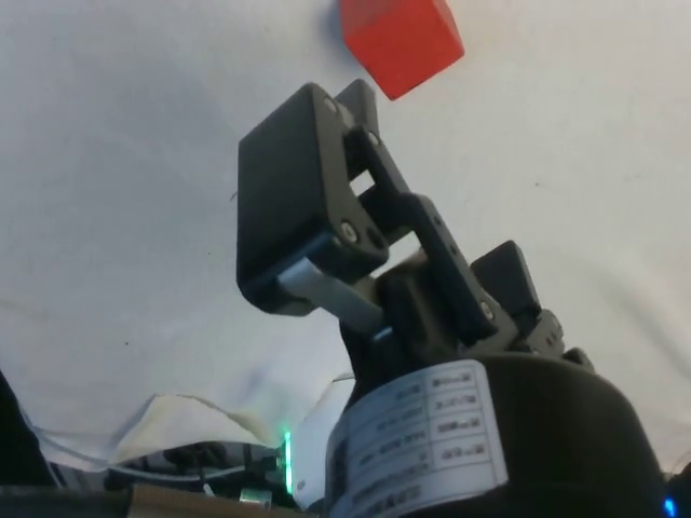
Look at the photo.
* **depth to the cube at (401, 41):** 0.351 m.
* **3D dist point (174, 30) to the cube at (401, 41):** 0.139 m.
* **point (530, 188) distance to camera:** 0.502 m.
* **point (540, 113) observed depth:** 0.452 m.
